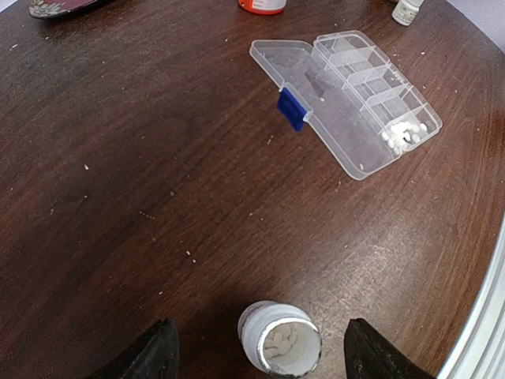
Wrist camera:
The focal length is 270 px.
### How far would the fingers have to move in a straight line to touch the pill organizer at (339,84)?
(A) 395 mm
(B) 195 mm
(B) 195 mm

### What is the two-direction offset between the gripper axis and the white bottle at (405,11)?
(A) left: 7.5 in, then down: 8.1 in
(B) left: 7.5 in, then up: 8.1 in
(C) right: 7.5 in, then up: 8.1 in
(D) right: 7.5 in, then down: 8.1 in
(C) right: 7.5 in, then up: 8.1 in

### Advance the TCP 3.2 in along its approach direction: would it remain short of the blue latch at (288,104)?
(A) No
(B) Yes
(B) Yes

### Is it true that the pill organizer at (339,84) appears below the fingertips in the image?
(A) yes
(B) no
(B) no

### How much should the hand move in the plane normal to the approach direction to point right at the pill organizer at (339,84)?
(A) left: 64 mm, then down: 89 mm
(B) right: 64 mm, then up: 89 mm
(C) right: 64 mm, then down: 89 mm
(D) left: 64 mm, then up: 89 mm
(B) right: 64 mm, then up: 89 mm

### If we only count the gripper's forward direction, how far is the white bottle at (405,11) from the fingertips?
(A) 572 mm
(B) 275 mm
(B) 275 mm

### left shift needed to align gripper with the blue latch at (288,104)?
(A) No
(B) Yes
(A) No

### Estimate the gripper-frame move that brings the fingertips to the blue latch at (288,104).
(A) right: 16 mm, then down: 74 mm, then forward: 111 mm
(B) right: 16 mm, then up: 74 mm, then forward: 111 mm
(B) right: 16 mm, then up: 74 mm, then forward: 111 mm

